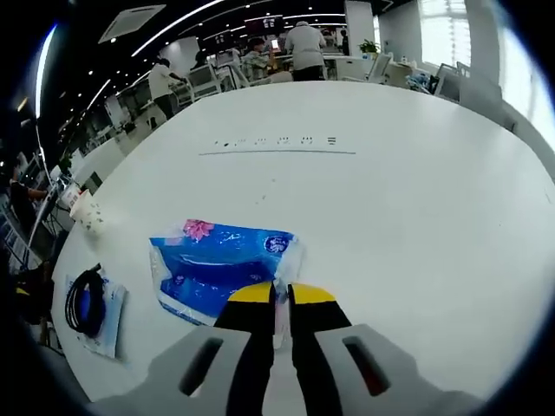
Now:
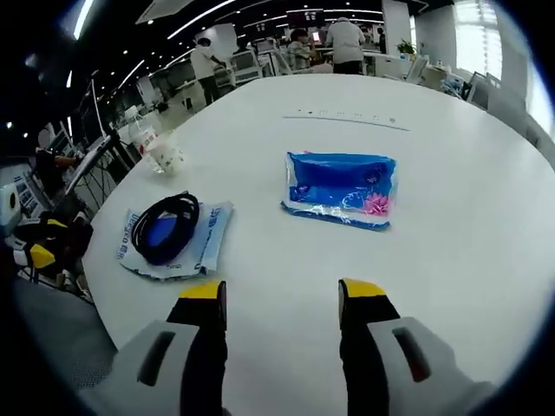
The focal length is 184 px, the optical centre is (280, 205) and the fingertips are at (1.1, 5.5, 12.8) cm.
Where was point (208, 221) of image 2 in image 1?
[111, 301]
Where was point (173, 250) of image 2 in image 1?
[94, 326]
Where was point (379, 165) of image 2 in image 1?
[256, 264]
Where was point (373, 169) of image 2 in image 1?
[251, 266]
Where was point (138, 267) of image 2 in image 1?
[79, 335]
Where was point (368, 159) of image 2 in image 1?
[243, 254]
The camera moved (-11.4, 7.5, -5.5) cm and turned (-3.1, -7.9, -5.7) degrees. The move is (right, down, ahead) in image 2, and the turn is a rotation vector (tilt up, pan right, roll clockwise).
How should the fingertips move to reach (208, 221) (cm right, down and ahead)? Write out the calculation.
In image 1: (111, 301)
Lens distortion: too large to triangulate
Depth: about 22.1 cm
Right of the camera: about -9.2 cm
Down from the camera: about 2.0 cm
Offset = (right, down, depth) - fingertips = (-9.2, 2.0, 22.1) - (1.1, 5.5, 12.8) = (-10.3, -3.5, 9.3) cm
Between the fingers? no
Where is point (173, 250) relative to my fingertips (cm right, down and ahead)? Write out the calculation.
In image 1: (94, 326)
Lens distortion: too large to triangulate
Depth: about 19.0 cm
Right of the camera: about -12.8 cm
Down from the camera: about 5.4 cm
Offset = (right, down, depth) - fingertips = (-12.8, 5.4, 19.0) - (1.1, 5.5, 12.8) = (-13.9, -0.1, 6.2) cm
Between the fingers? no
